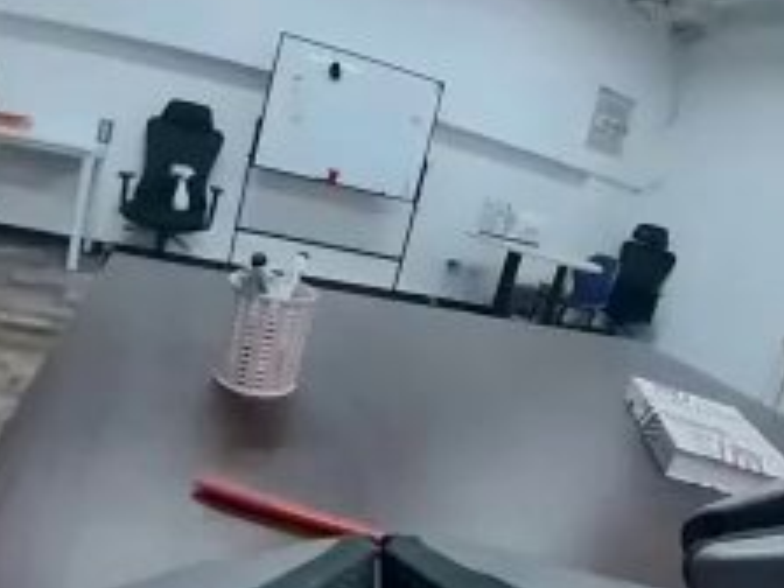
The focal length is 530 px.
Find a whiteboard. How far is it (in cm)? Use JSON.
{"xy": [351, 120], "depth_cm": 348.2}
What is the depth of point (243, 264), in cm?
365.6
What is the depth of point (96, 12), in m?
2.928
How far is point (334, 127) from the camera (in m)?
3.457
